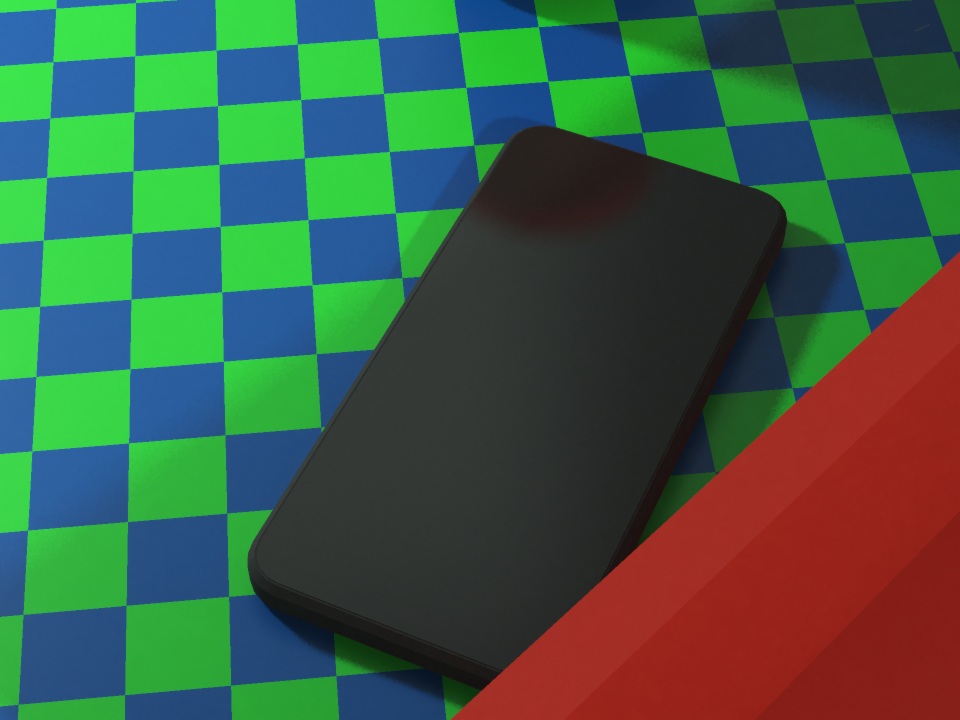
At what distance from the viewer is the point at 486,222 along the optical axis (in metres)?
0.449

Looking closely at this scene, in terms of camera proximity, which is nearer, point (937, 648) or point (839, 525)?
point (839, 525)

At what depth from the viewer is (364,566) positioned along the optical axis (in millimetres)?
391

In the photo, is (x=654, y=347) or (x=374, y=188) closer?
(x=654, y=347)

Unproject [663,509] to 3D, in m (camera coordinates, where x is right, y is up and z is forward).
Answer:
(0.038, -0.031, 0.409)

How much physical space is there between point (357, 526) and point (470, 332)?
0.180ft

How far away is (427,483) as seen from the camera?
1.324 feet

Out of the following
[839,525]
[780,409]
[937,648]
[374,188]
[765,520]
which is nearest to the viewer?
[765,520]

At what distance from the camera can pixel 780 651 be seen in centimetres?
36.2

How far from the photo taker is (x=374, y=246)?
1.497ft

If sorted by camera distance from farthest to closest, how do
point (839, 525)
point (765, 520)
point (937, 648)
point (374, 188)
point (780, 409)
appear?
1. point (374, 188)
2. point (780, 409)
3. point (937, 648)
4. point (839, 525)
5. point (765, 520)

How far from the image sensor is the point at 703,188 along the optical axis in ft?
1.495

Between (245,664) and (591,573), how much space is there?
0.069 m

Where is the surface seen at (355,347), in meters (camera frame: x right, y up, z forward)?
(-0.027, 0.003, 0.437)

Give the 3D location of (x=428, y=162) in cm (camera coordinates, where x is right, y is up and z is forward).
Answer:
(-1.2, 4.7, 47.3)

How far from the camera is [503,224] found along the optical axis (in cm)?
44.9

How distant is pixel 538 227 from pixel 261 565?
106mm

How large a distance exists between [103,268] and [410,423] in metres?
0.088

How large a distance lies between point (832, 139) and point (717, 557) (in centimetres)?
19.1

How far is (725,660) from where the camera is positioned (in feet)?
1.113

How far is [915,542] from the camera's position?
0.392 metres

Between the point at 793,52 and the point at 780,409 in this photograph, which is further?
the point at 793,52

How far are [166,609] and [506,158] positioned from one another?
0.444 ft
